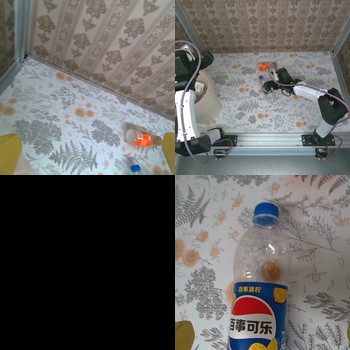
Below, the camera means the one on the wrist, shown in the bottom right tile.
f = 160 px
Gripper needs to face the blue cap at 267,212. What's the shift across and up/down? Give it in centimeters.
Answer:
Left: 0.2 cm, up: 5.2 cm
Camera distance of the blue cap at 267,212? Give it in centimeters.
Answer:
17.6 cm
